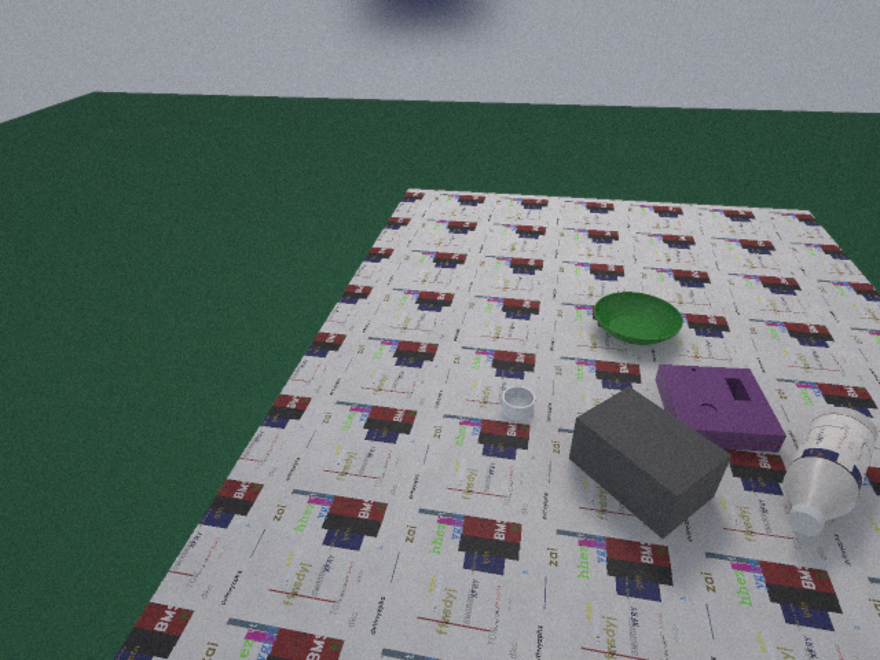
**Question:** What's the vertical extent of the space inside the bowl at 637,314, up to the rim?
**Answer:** 3.0cm

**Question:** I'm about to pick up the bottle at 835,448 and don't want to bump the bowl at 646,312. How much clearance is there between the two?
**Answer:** 20.7cm

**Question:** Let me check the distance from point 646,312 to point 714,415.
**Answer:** 25.9cm

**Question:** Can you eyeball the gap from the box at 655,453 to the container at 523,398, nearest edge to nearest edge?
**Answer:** 8.0cm

